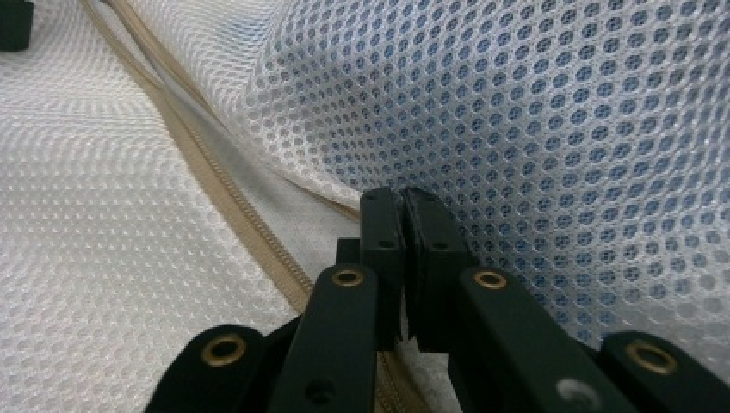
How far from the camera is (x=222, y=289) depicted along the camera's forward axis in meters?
0.112

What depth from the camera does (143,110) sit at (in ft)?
0.516

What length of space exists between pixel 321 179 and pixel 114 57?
135mm

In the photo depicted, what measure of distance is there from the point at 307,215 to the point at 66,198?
0.093 metres

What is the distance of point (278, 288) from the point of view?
0.110 m

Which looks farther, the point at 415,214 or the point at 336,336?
the point at 415,214

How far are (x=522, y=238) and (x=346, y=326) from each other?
0.054 metres

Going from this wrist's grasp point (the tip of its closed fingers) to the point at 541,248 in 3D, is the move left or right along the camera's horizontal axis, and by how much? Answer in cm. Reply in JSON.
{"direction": "right", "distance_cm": 3.4}

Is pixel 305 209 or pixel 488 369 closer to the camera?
pixel 488 369

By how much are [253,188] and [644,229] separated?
0.389 feet

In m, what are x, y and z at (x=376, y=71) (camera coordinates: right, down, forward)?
(0.004, -0.041, 0.115)

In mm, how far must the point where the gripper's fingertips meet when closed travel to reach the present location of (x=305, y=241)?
32

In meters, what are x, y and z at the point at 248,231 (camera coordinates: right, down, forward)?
(-0.036, 0.008, 0.116)

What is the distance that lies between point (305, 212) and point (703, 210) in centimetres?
10.8

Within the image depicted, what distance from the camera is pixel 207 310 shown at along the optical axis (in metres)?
0.110

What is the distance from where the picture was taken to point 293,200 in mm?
135

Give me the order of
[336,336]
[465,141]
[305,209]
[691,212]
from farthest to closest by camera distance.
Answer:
[305,209] > [465,141] > [691,212] > [336,336]

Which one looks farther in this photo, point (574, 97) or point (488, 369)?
point (574, 97)

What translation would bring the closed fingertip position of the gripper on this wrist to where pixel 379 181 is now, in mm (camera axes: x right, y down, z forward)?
(-4, -14, 6)

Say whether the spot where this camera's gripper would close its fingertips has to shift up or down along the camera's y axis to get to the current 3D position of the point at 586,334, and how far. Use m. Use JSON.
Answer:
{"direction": "down", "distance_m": 0.023}

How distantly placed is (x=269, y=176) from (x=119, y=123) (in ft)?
0.228

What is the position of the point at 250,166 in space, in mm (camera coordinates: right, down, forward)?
(-42, -15, 138)

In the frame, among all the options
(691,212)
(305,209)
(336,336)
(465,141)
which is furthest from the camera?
(305,209)

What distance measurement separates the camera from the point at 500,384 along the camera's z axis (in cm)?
5.3

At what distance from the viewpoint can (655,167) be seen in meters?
0.092

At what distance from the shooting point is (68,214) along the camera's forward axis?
0.139m

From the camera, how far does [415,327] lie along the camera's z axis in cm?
7.9
